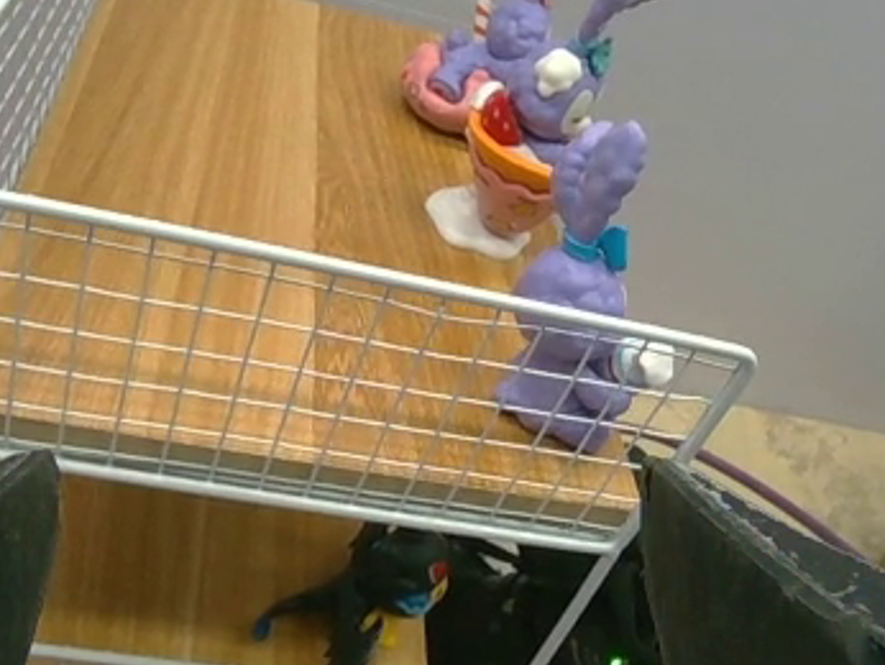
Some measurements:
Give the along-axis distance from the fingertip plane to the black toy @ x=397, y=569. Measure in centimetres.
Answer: 10.3 centimetres forward.
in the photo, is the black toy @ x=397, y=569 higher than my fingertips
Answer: No.
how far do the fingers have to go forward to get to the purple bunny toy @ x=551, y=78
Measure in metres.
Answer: 0.178 metres from the fingertips.
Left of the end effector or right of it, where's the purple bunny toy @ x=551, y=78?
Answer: Pretty sure it's right.
